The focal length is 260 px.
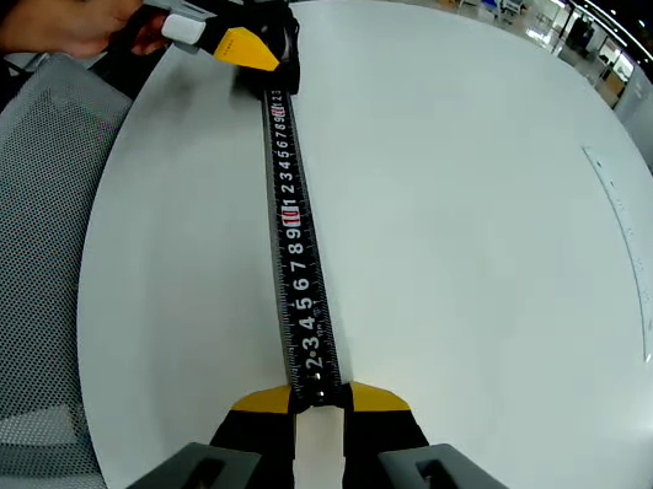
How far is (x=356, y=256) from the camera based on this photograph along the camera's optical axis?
0.14 meters

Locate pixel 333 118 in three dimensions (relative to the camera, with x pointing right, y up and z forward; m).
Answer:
(0.006, 0.096, 0.181)

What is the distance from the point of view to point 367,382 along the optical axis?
4.74 inches

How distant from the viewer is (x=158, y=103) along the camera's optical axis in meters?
0.21

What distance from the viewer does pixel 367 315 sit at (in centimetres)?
13.3

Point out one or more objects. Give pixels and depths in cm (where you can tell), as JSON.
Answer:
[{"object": "tape measure blade", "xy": [296, 277], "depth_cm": 12.1}, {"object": "tape measure case", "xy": [278, 28]}]

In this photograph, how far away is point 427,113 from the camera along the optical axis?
18.4 cm

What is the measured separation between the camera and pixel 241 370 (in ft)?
0.40

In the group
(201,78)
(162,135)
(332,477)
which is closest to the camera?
(332,477)

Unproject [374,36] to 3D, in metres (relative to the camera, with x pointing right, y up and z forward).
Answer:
(0.059, 0.252, 0.235)

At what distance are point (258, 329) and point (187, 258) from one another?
64 mm

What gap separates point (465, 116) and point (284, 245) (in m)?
0.19

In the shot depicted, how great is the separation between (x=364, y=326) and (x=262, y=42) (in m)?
0.22

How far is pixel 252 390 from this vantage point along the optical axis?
11.9 cm

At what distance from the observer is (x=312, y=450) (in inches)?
4.19

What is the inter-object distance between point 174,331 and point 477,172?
0.23m

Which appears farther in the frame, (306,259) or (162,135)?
(162,135)
